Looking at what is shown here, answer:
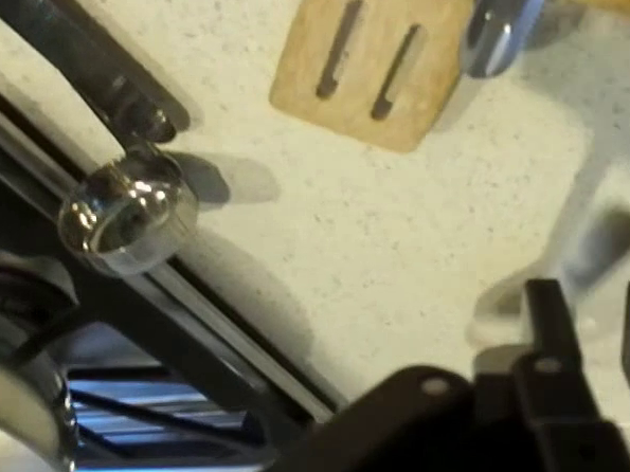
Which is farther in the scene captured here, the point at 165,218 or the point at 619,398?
the point at 619,398

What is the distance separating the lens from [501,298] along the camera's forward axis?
0.408 meters

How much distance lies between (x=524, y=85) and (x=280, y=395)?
0.944 feet

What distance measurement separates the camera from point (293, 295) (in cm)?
44.6

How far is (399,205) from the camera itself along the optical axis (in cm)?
36.1

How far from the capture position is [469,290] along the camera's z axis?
0.409 metres

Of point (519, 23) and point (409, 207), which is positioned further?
point (409, 207)

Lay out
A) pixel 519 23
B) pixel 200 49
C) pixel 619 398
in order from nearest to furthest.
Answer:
1. pixel 519 23
2. pixel 200 49
3. pixel 619 398

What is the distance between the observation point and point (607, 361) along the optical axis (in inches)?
17.27

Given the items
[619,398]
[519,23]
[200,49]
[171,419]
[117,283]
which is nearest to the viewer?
[519,23]

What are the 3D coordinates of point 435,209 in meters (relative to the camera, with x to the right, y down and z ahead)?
(0.056, -0.013, 0.357)

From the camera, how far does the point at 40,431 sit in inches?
14.90

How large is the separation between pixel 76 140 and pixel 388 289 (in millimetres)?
169

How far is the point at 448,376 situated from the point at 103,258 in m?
0.249

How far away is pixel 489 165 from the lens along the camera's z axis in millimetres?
325

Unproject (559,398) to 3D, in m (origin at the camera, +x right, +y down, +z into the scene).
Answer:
(0.037, 0.025, 0.112)

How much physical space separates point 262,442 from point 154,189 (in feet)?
0.780

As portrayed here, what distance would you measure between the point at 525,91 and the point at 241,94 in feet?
0.371

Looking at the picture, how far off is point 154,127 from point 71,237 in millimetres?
60

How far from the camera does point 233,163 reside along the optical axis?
35.8cm

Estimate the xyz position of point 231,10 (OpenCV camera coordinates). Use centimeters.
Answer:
(-2.9, -8.0, 28.7)

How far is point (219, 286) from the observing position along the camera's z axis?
45.1 cm

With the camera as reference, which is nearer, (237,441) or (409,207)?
(409,207)
